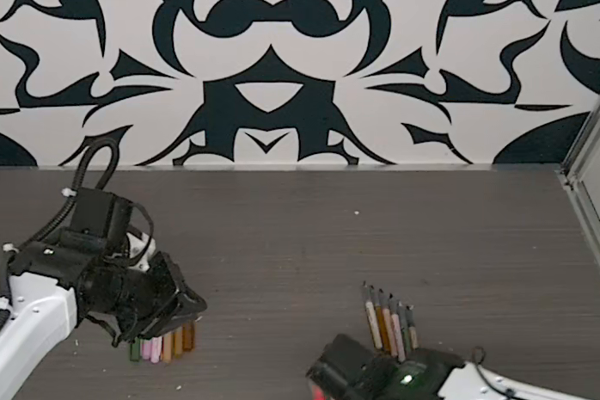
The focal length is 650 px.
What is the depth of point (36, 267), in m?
0.610
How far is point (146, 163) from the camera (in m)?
1.273
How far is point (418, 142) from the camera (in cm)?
123.2
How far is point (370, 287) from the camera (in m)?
1.063
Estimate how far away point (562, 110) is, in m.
1.178
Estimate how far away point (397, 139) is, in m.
1.227
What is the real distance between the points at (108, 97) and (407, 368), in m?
0.763
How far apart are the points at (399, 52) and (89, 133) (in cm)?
57.2
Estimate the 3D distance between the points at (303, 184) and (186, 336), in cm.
43.1
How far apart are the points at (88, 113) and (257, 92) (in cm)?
30.9
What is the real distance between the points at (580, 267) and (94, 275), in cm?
88.3
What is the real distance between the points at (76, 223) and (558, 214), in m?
0.920
